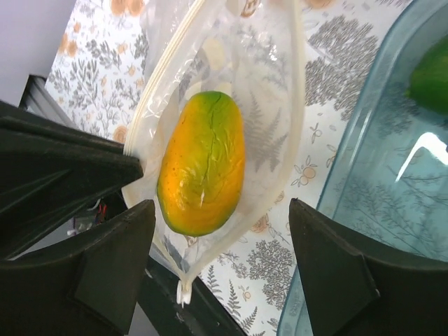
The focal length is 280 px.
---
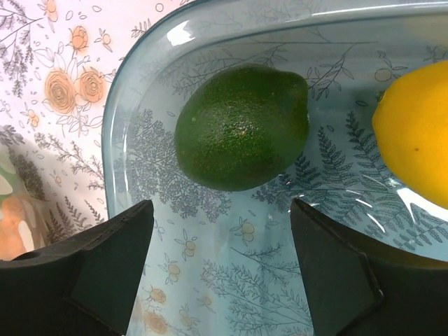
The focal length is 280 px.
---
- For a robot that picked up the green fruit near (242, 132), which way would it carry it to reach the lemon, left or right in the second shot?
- Right.
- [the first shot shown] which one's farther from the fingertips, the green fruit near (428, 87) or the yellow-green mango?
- The green fruit.
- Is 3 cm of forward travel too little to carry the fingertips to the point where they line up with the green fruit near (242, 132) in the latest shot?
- No.
